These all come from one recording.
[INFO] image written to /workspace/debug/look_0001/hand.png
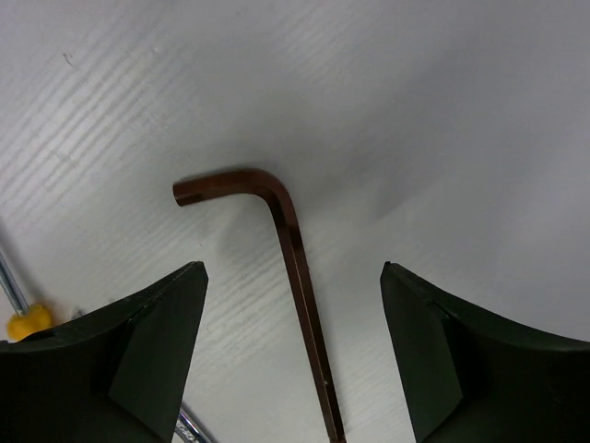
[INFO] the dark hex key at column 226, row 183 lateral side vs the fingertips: left
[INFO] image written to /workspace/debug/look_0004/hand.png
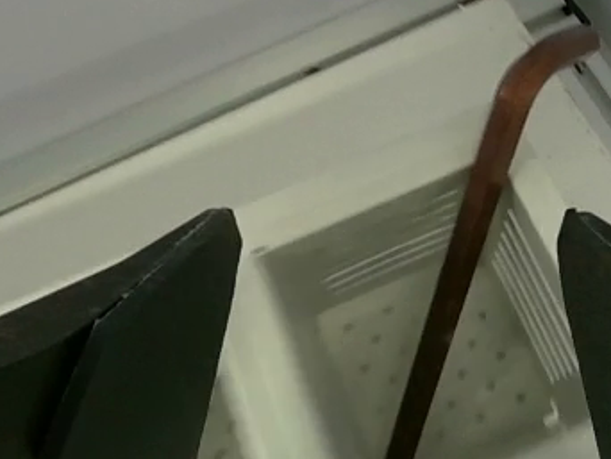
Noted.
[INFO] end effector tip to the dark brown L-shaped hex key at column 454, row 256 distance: 65 mm
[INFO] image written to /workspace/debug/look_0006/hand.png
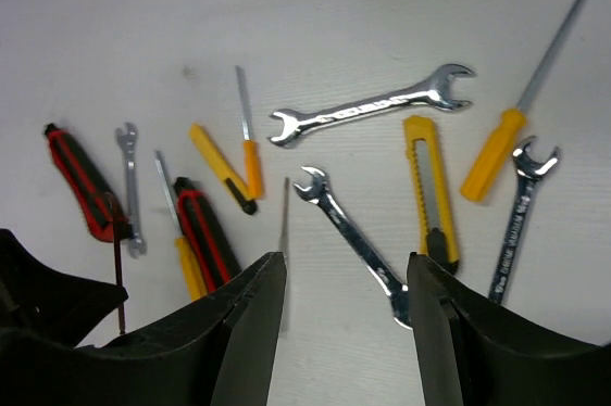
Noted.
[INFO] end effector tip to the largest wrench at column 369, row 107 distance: 212 mm
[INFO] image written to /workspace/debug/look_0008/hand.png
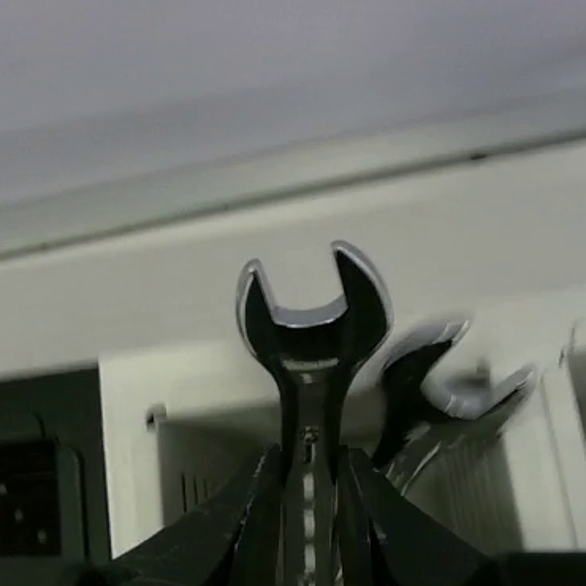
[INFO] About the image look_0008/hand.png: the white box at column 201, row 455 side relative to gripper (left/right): left
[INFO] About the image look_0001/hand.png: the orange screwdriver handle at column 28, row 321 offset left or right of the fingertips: left: 117 mm
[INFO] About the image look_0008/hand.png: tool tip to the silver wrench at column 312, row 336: 40 mm
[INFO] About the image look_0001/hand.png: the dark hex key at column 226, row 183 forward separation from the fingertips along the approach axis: 30 mm
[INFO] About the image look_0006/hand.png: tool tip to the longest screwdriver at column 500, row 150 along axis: 137 mm
